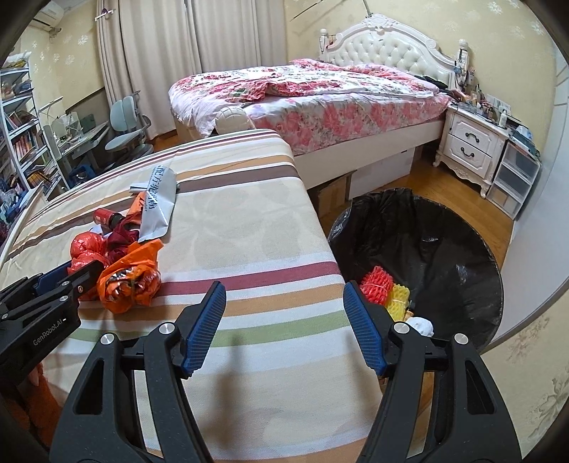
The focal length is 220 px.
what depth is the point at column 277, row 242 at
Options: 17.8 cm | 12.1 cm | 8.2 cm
17.8 cm
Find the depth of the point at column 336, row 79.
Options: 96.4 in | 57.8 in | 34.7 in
34.7 in
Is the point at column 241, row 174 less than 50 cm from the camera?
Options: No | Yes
Yes
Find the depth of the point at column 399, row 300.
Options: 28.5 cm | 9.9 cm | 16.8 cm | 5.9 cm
28.5 cm
